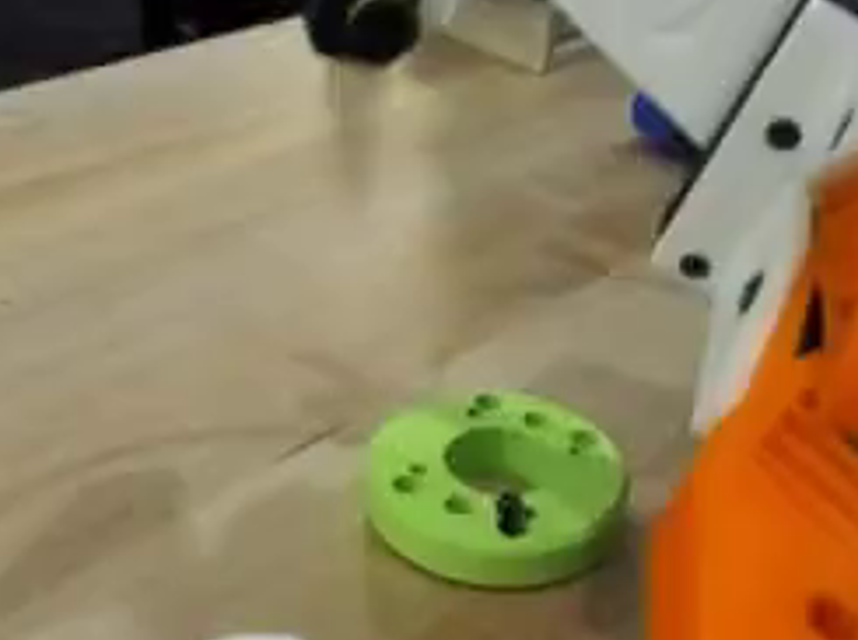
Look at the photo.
[request] How wide is the green disc at pixel x=492, y=470 where the fingers would close on it?
[reply] 8.4 centimeters
